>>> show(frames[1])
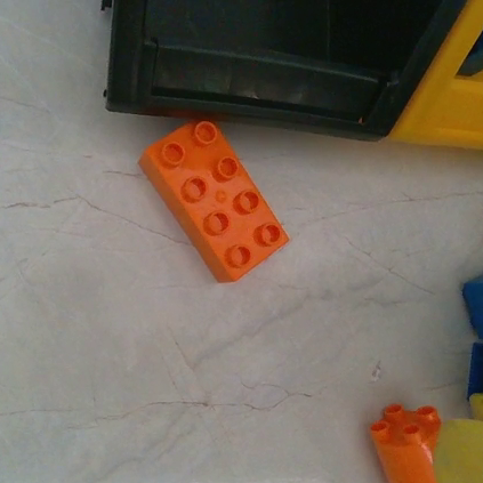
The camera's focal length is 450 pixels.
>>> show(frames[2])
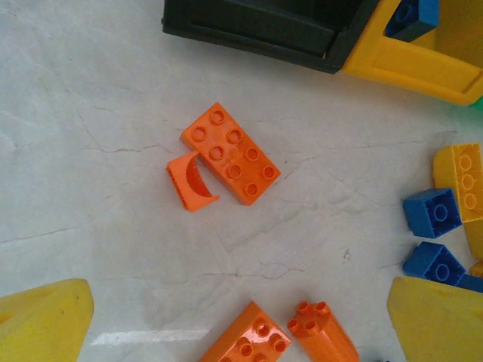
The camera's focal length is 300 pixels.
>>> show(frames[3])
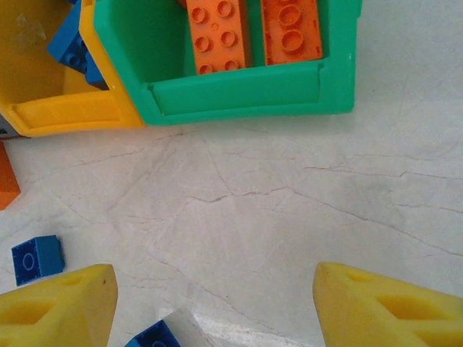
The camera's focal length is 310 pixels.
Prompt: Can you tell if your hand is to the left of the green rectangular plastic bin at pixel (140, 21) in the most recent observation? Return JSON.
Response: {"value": false}

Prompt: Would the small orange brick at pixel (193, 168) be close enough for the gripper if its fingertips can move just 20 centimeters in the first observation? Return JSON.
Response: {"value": true}

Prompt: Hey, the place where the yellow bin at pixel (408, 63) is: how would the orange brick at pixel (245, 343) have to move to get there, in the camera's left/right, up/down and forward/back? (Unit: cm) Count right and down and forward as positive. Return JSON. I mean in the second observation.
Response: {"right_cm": 11.3, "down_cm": -18.2, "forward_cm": 2.2}

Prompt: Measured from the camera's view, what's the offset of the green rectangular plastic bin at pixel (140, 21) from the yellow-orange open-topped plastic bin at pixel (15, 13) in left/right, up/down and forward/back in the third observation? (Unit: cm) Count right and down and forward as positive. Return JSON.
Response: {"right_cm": 10.9, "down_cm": 3.2, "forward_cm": -5.5}

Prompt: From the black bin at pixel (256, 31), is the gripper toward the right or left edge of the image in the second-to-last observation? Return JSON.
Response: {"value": "left"}

